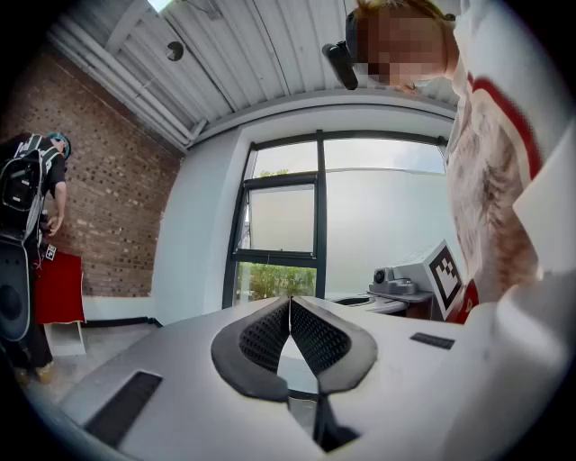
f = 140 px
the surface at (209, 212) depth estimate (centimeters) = 120.9
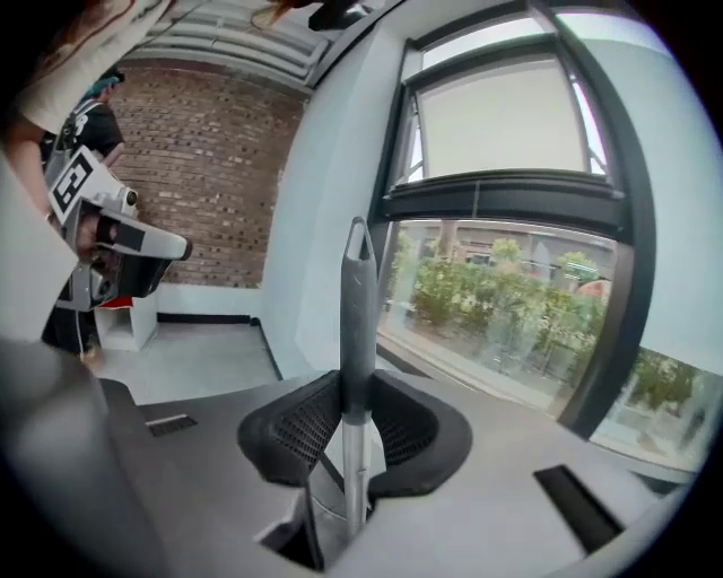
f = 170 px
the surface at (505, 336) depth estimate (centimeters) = 42.0
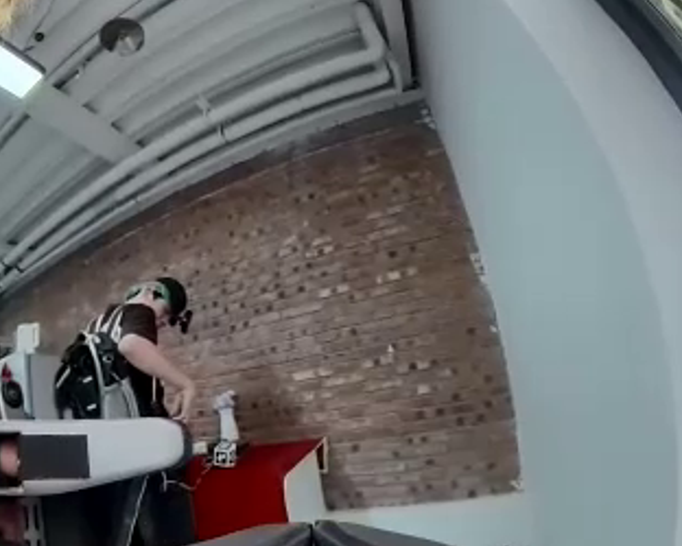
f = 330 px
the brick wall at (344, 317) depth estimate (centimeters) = 166.8
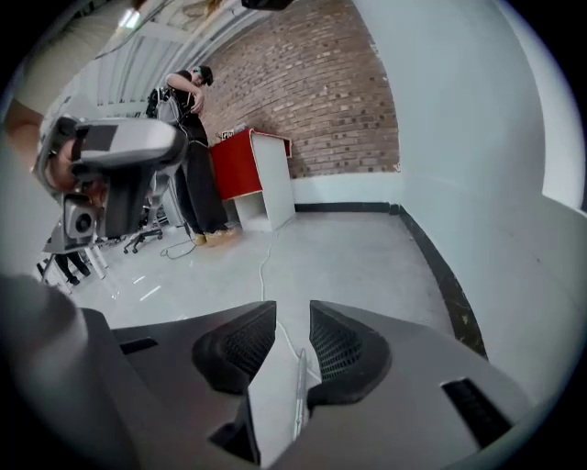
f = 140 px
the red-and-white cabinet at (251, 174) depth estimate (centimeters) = 83.2
